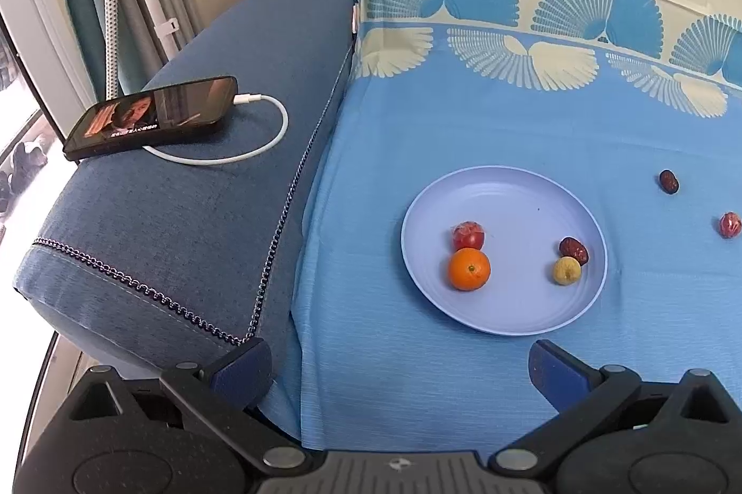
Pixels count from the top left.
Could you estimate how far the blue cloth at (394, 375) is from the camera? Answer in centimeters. The blue cloth at (394, 375) sits about 31.7 centimeters away.
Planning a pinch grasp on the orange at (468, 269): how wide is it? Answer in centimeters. It measures about 3.8 centimeters.
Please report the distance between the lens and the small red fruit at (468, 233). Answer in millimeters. Depth: 367 millimeters.
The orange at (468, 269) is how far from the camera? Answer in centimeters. Roughly 34.3 centimeters from the viewpoint.
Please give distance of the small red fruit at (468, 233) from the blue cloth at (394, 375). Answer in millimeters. Estimated: 146 millimeters.
